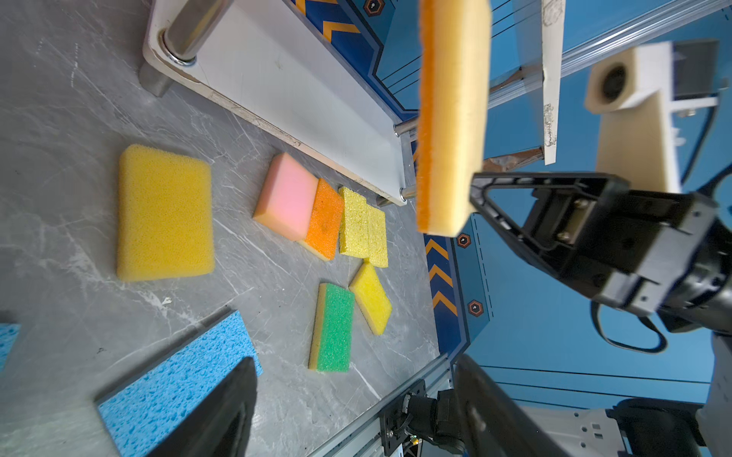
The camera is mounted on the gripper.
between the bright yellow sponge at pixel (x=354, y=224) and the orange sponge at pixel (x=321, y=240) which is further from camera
the bright yellow sponge
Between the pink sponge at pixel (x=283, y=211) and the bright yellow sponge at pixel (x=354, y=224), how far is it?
roughly 181 mm
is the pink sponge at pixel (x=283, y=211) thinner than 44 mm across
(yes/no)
no
